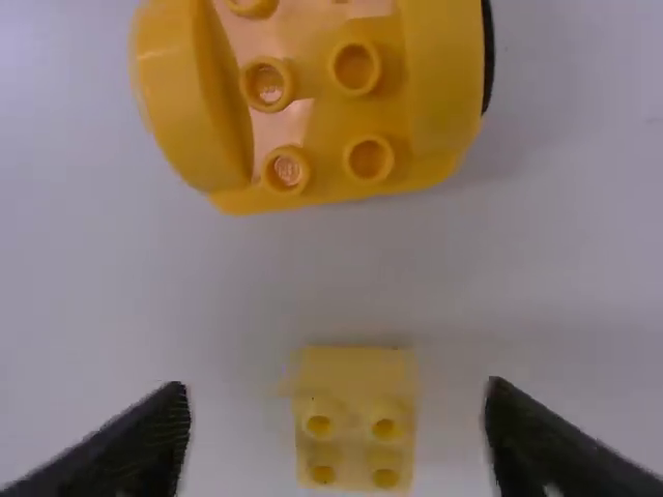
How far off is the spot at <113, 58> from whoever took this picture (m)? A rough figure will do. 0.09 metres
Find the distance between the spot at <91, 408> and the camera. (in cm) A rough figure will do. 14 centimetres
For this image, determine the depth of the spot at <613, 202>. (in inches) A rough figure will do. 4 inches
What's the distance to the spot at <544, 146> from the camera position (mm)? 93 millimetres
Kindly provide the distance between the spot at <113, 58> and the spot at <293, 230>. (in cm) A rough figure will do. 6 centimetres
